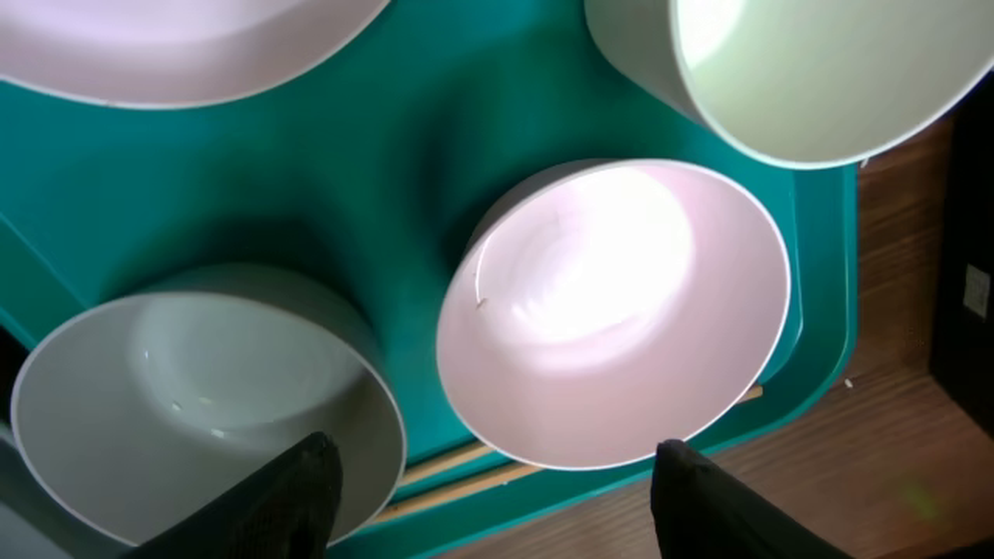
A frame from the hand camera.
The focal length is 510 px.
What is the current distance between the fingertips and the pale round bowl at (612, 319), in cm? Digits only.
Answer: 13.2
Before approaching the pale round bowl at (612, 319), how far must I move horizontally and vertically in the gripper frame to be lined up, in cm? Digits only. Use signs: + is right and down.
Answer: (4.9, 3.8)
